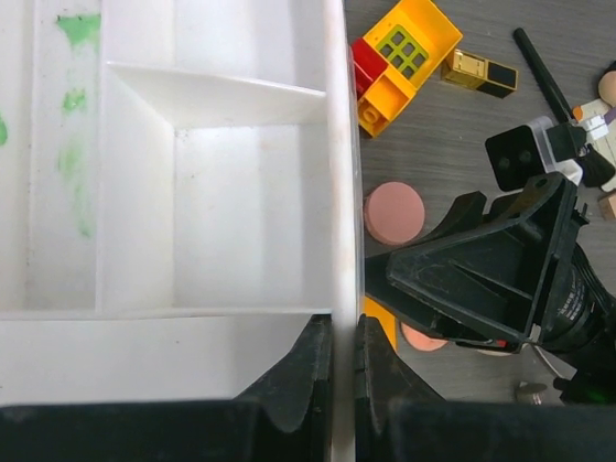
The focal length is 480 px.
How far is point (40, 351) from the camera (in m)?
0.187
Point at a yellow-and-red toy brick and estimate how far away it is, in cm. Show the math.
Position in the image: (415, 35)
Endpoints: (366, 33), (420, 87)
Apparent size = √((420 − 366)² + (87 − 33)²) = 76 px
Real size ≈ 7.0 cm
Distance = focal length × real size / apparent size = 480 × 7.0 / 76 = 44.2 cm
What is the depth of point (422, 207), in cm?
43.4
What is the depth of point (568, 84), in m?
0.526
